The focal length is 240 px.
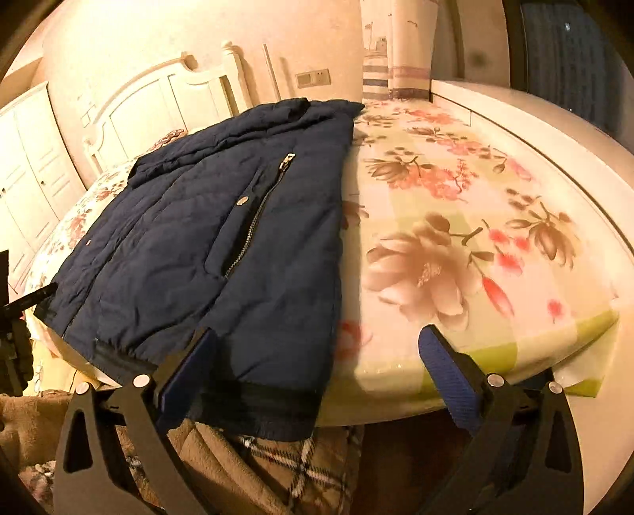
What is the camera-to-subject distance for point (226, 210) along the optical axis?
0.217 metres

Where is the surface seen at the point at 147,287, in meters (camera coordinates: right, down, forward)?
(-0.134, 0.021, 0.156)

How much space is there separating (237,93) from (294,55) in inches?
14.54

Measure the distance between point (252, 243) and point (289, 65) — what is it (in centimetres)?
128.3

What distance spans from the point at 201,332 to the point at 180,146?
0.482 metres

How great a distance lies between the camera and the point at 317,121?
13.23 inches

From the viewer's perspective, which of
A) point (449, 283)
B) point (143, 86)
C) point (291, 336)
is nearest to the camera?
point (291, 336)

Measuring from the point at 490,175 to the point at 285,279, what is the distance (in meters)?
0.247

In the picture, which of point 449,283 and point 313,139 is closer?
point 449,283

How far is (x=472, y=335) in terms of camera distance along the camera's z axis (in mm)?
108

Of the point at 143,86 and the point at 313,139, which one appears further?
the point at 143,86

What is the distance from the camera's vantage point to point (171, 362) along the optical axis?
0.245 feet

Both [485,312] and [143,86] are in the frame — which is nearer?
[485,312]

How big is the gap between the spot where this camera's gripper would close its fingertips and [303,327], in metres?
0.015

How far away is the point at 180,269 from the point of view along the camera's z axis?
167 mm

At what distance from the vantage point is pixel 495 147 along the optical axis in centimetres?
26.1

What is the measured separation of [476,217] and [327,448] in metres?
0.290

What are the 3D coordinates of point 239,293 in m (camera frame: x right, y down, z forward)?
(-0.047, 0.019, 0.139)

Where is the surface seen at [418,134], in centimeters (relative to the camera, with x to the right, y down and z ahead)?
(15.5, -19.7, 32.1)

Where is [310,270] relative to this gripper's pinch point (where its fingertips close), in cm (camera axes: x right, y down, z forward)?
(-0.6, -3.1, 1.4)

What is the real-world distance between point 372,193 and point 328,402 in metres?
0.179

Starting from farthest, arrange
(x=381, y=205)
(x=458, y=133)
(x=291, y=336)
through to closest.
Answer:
(x=458, y=133), (x=381, y=205), (x=291, y=336)

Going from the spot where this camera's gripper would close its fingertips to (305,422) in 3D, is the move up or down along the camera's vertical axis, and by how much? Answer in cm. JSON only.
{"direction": "down", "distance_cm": 3.2}

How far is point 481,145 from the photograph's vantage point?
271 mm

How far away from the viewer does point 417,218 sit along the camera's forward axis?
18.3cm

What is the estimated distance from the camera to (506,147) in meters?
0.249

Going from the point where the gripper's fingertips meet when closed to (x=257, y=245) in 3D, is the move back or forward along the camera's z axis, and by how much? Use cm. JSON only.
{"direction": "forward", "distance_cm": 4.0}
